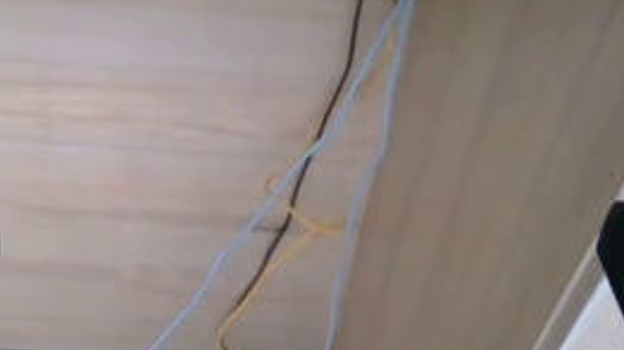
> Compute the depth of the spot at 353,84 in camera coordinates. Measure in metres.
0.884 meters.
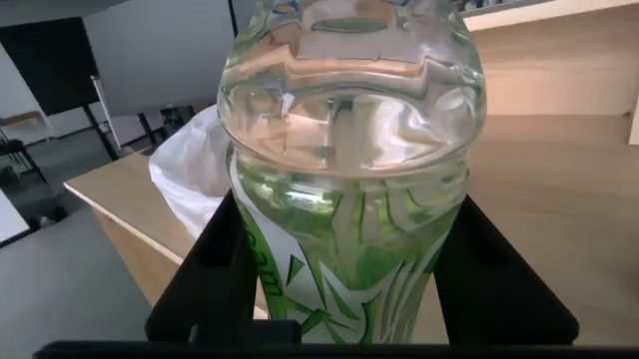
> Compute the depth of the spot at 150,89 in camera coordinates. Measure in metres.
0.932 meters.
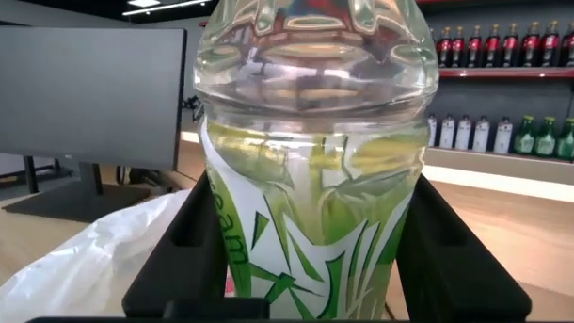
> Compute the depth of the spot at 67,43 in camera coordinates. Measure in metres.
0.658 meters.
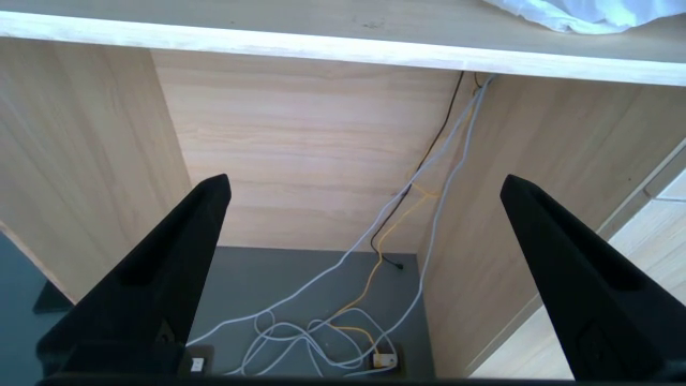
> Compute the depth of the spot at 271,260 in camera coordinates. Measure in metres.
1.198 meters.
